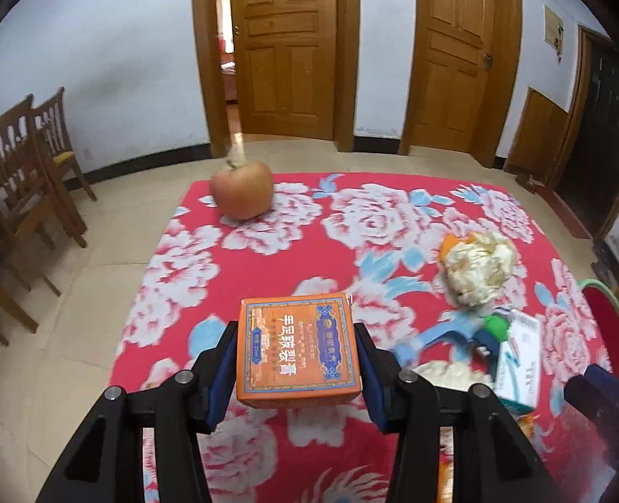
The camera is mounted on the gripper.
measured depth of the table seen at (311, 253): 9.5 inches
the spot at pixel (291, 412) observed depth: 5.5 inches
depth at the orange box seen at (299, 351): 3.6 inches
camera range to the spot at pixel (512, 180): 66.4 inches
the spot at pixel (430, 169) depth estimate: 63.2 inches
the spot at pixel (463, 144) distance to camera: 74.5 inches
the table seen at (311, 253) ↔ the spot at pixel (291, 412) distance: 5.7 inches
